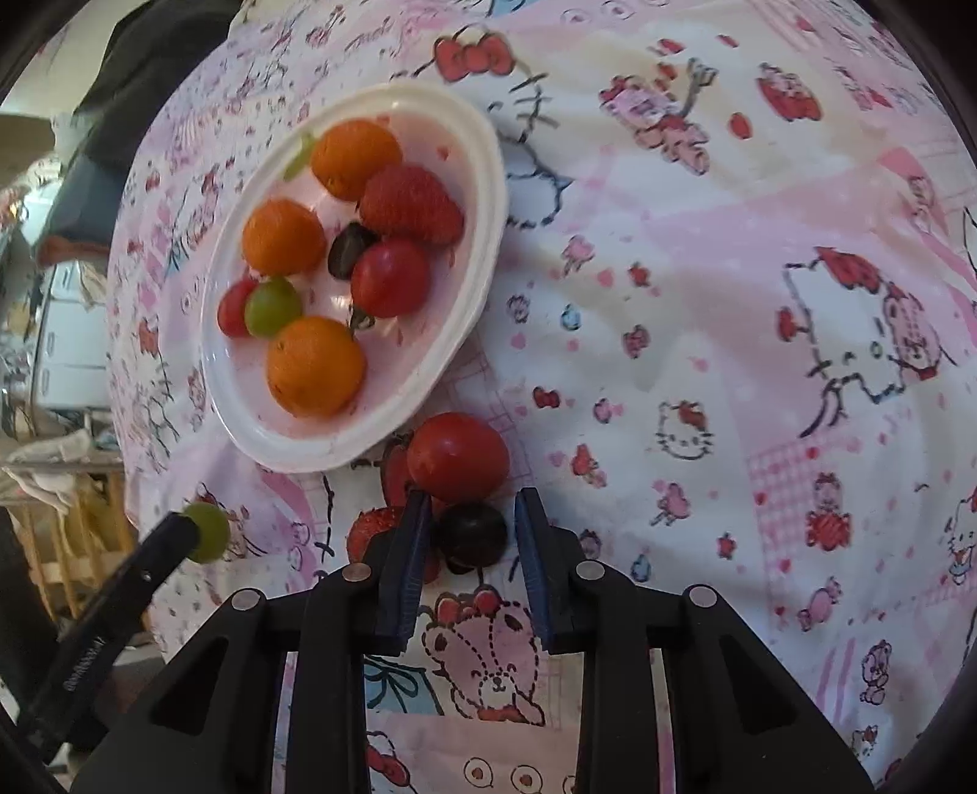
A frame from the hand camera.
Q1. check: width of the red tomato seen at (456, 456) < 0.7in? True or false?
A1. False

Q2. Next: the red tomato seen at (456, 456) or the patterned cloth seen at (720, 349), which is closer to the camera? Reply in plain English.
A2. The patterned cloth is in front.

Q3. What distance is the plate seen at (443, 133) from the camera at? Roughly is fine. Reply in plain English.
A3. Approximately 5in.

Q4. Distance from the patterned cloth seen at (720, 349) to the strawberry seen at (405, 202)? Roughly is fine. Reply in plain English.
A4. Roughly 5in in a straight line.

